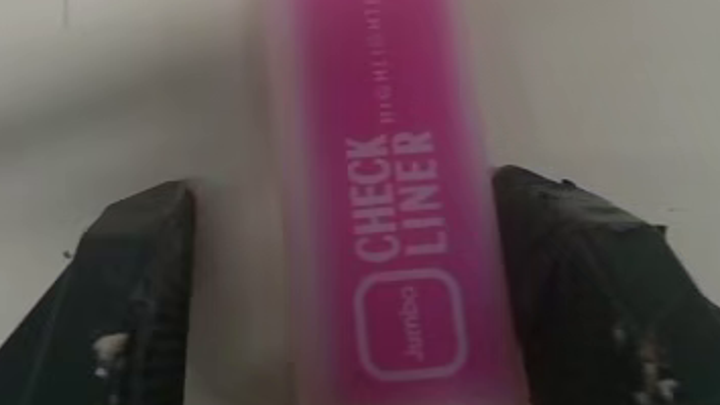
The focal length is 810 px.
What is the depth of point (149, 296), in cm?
7.8
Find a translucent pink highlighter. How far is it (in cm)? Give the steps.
Pixel: (387, 239)
Edges: (291, 245), (495, 223)
Span in pixels = sqrt((495 - 291)^2 + (245 - 223)^2) = 205 px
Actual span ≈ 2.2 cm
Distance from the camera = focal length * actual span / span in pixels = 810 * 2.2 / 205 = 8.7 cm
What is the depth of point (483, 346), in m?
0.083
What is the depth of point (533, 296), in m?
0.090
